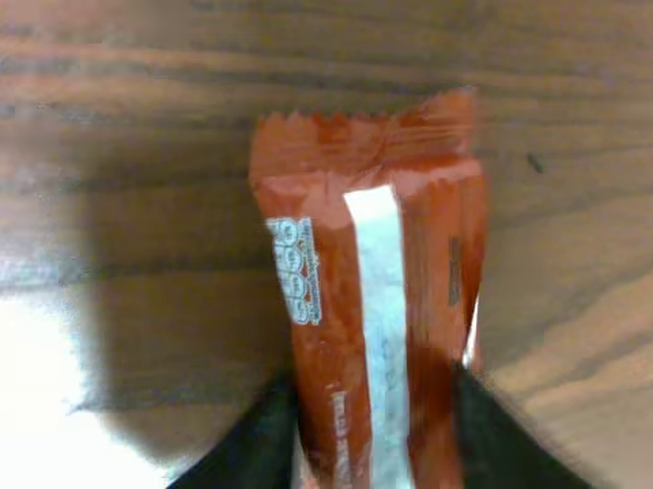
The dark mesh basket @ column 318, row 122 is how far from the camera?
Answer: I don't see any dark mesh basket in this image.
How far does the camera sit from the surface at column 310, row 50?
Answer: 3.5 inches
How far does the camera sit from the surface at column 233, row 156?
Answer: 3.5 inches
